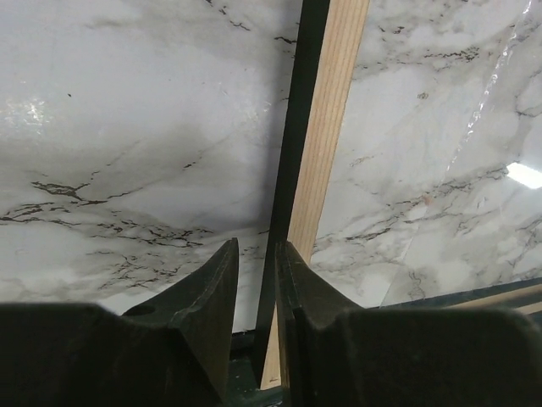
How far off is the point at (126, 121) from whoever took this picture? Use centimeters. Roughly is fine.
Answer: 12
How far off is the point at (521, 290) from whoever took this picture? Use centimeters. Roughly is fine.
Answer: 30
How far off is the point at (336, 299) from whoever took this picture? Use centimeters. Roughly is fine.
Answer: 8
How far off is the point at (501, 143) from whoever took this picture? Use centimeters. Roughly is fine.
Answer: 20
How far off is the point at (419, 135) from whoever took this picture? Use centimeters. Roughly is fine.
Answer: 17
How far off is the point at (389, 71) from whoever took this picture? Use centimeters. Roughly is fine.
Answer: 15
